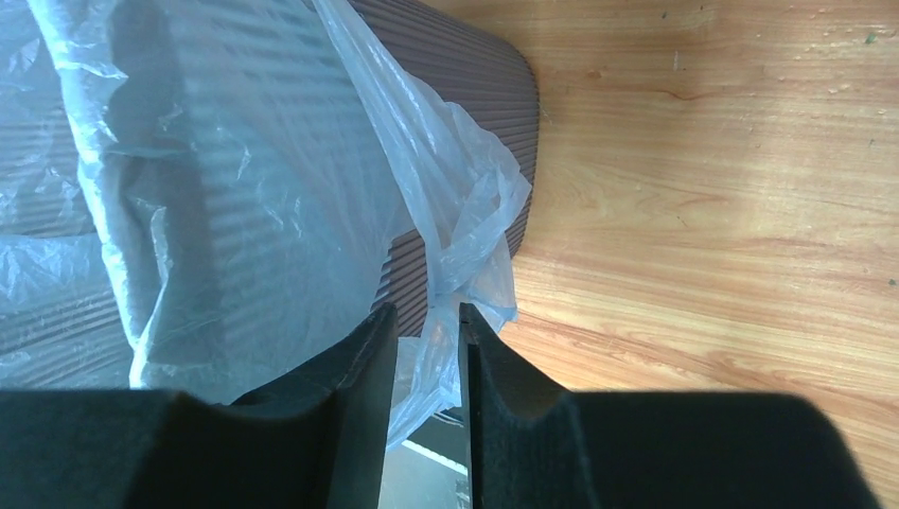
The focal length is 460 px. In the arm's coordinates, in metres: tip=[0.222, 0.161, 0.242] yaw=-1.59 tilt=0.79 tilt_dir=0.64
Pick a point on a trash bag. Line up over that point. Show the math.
Trash bag: pixel (272, 151)
Where the gripper would land: (601, 207)
Gap right in the image ≈ -0.023 m
Gap up in the image ≈ 0.053 m
Image right, in the arm's axes = (cos(yaw), sin(yaw)) = (cos(-1.59), sin(-1.59)) = (-0.019, -1.000)
Image up, in the arm's axes = (-sin(yaw), cos(yaw)) = (1.000, -0.019)
Move = gap right × image right + gap up × image up = -0.023 × (-0.019, -1.000) + 0.053 × (1.000, -0.019) = (0.053, 0.022) m
Target = tip + move = (0.222, 0.161) + (0.053, 0.022) = (0.275, 0.183) m
Distance to move = √(0.053² + 0.022²) = 0.057 m
Already lined up (within 0.02 m)? 0.057 ≥ 0.02, so no
